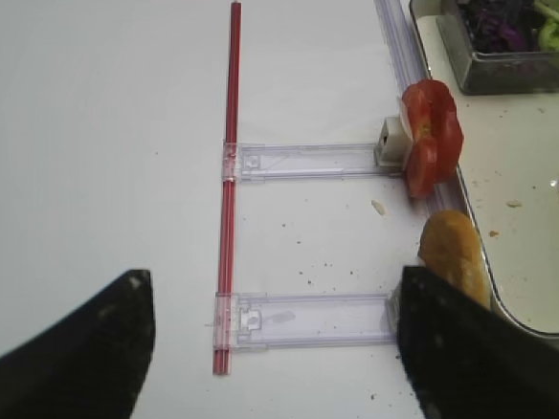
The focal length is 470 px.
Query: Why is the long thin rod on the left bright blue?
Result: It isn't blue; it's dark red.
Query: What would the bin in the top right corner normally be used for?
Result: Holding and sorting small items.
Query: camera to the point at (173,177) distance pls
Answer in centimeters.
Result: Roughly 39.0 cm.
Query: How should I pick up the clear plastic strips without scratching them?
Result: Gently, holding them by the edges.
